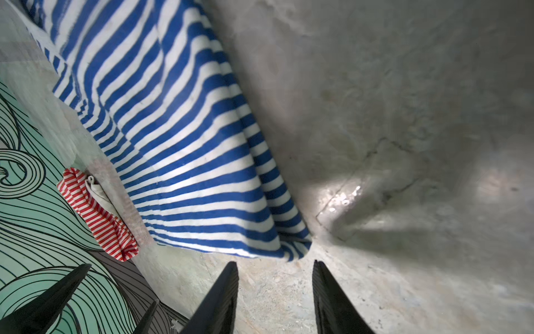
[request] Please report the left/right offset of the hem at pixel column 295, row 251 from the gripper. Use cm. Answer in a sentence.
[reply] I need to move sideways to line up with the hem at pixel column 295, row 251, and the move is 1.3 centimeters right.
[request] How far does the hand have to reach forward to get level with the hem at pixel column 295, row 251 (cm)? Answer in a sentence.
[reply] The along-axis distance from the fingertips to the hem at pixel column 295, row 251 works out to 1.0 centimeters.
